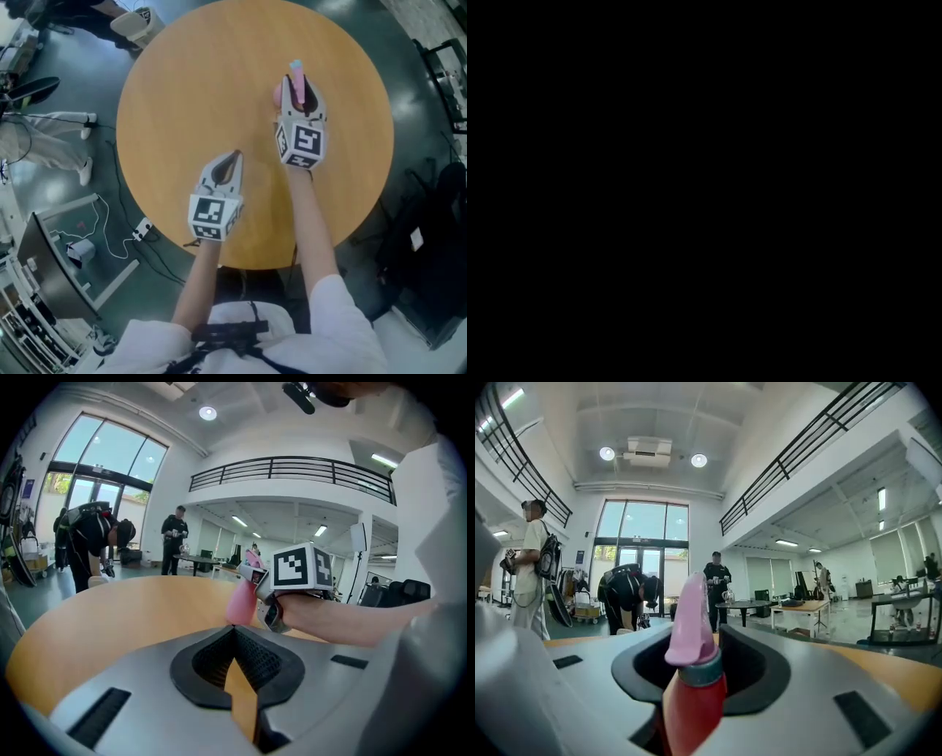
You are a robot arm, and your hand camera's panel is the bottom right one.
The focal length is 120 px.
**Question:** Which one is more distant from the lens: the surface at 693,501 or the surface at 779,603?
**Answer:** surface at 693,501

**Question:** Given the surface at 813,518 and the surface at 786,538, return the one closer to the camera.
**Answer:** surface at 813,518

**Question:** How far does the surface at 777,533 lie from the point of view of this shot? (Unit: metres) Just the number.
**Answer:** 3.23

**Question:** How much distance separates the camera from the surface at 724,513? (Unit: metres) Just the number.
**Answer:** 4.29

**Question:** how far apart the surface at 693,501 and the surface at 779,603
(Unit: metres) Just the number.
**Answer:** 4.30

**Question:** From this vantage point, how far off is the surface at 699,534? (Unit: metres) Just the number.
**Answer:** 4.08

